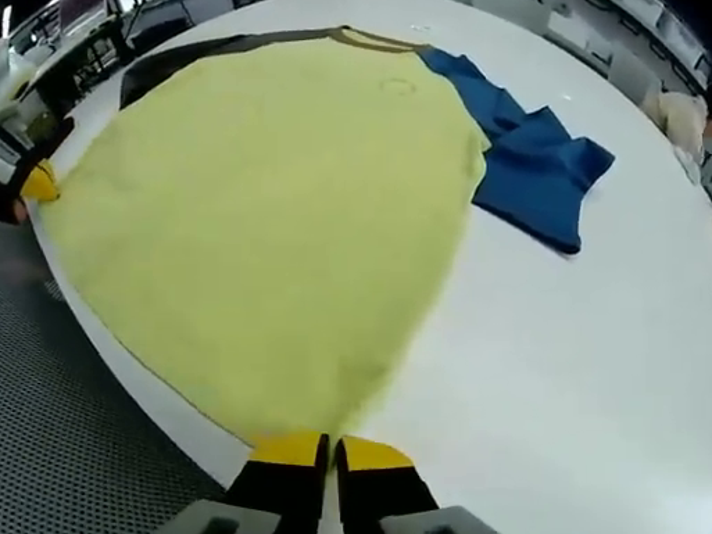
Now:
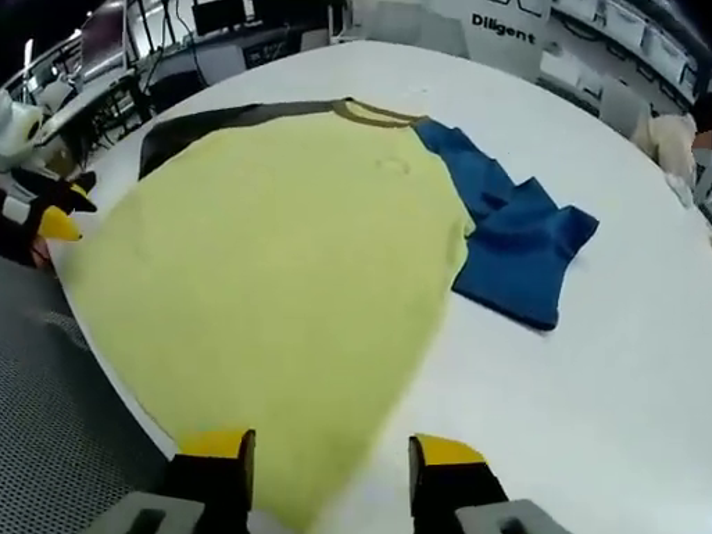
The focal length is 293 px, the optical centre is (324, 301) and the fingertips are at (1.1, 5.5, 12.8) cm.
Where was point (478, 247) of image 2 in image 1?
[495, 163]
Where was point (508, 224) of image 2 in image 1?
[524, 144]
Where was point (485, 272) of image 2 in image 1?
[505, 188]
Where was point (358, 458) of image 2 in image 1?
[376, 387]
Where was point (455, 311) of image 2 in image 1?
[477, 224]
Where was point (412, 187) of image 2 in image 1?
[420, 107]
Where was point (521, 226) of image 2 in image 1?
[537, 149]
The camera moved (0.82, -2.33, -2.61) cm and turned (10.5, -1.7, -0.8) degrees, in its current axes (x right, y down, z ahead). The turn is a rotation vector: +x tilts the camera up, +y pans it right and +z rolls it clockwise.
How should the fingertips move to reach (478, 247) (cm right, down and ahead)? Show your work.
Same point in image 1: (495, 163)
Lens distortion: too large to triangulate
Depth ≈ 20.8 cm
Right of the camera ≈ 12.2 cm
Down from the camera ≈ -4.3 cm
From the fingertips = (right, down, depth) - fingertips = (12.2, -4.3, 20.8) - (1.1, 5.5, 12.8) = (11.1, -9.8, 8.0) cm
If I closed now, would that point be between the fingertips? no
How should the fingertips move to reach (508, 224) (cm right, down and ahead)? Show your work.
Same point in image 1: (524, 144)
Lens distortion: too large to triangulate
Depth ≈ 21.2 cm
Right of the camera ≈ 16.0 cm
Down from the camera ≈ -6.8 cm
From the fingertips = (right, down, depth) - fingertips = (16.0, -6.8, 21.2) - (1.1, 5.5, 12.8) = (14.9, -12.3, 8.4) cm
If I closed now, would that point be between the fingertips? no
